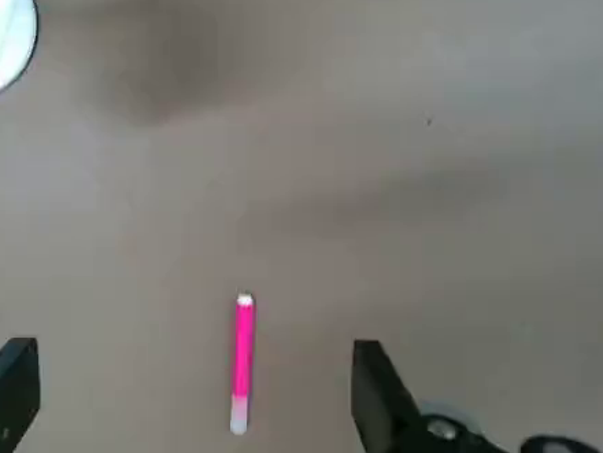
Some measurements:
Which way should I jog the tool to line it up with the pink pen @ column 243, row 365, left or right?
Right
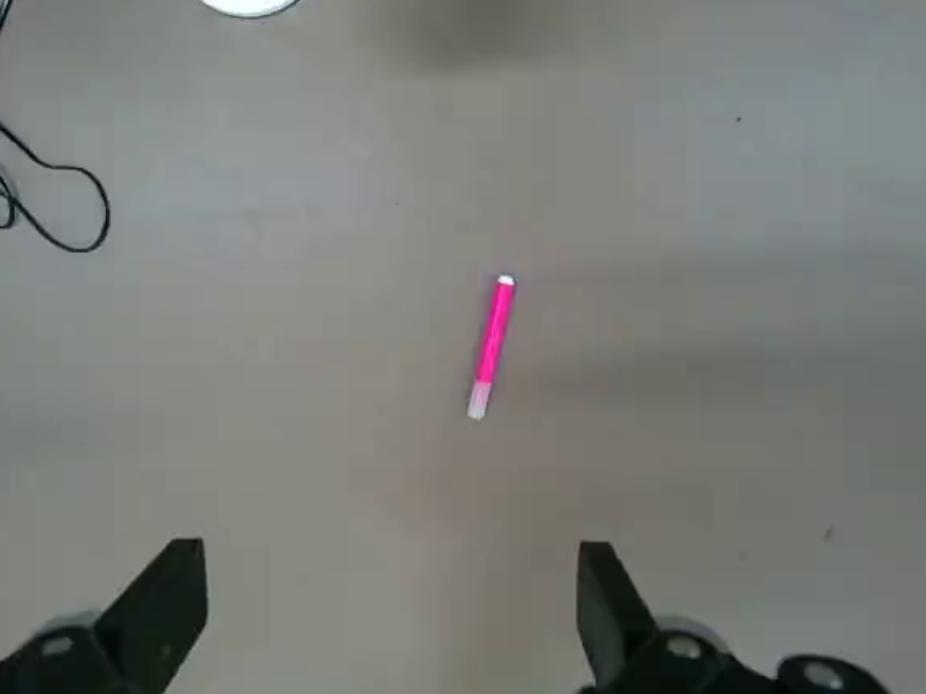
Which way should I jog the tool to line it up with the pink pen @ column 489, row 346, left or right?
Right
